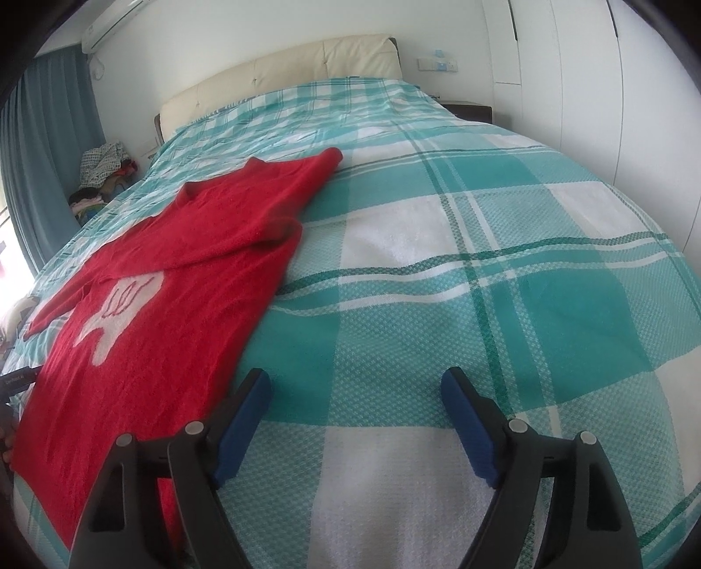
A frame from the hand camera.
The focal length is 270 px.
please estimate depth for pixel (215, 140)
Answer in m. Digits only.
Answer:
1.071
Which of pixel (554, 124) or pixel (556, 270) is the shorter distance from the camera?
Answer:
pixel (556, 270)
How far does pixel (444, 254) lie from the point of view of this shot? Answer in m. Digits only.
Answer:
0.154
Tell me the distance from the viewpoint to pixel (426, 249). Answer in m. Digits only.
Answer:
0.161
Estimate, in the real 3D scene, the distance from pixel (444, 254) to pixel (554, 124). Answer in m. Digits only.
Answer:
1.364
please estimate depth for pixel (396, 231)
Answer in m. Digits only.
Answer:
0.180
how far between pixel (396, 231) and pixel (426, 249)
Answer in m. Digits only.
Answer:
0.029
